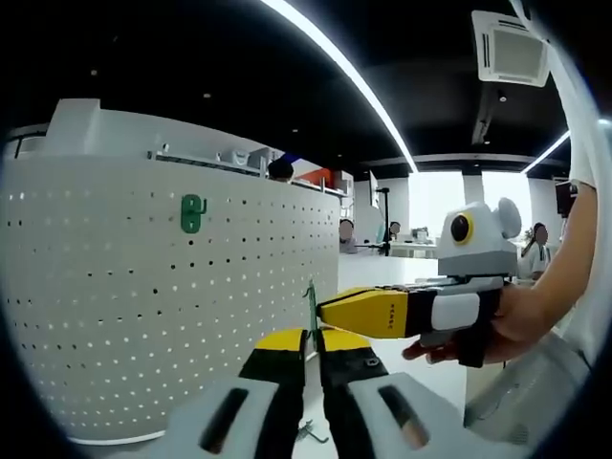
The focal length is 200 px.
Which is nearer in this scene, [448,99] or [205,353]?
[205,353]

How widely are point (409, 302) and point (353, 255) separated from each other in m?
2.01

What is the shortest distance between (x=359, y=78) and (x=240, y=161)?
185.1cm

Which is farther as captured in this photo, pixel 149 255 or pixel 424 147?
pixel 424 147

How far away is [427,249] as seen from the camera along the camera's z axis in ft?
9.75

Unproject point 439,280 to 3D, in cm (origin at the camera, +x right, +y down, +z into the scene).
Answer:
(11.8, 4.2, 15.3)

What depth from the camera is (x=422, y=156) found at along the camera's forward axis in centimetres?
422.0

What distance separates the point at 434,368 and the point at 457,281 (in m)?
0.33

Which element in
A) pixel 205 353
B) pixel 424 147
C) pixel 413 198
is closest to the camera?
pixel 205 353

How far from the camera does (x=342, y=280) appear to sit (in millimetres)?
1101

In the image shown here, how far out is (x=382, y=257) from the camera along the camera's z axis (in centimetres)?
190.0

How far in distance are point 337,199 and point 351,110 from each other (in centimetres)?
302.1

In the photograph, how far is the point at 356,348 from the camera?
0.252 feet

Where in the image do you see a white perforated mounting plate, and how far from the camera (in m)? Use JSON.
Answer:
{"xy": [143, 316], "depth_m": 0.151}

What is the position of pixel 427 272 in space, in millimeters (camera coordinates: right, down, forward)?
(801, 257, 1181)

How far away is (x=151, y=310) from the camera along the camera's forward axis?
16.0 centimetres

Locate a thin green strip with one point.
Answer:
(311, 305)

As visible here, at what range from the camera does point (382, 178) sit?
538.9cm

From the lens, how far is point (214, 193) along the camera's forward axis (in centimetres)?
22.7
